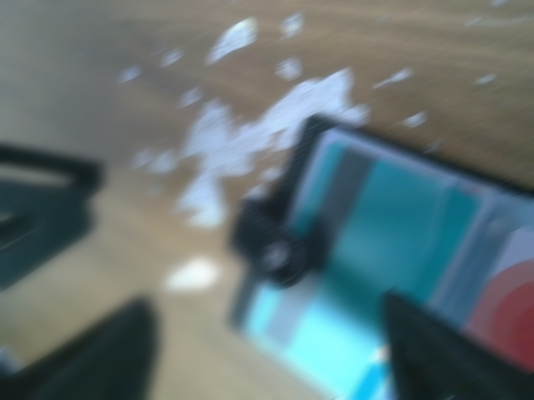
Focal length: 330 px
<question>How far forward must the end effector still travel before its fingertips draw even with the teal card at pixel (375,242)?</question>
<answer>2.5 cm</answer>
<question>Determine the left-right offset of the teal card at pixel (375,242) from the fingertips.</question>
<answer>3.7 cm right</answer>
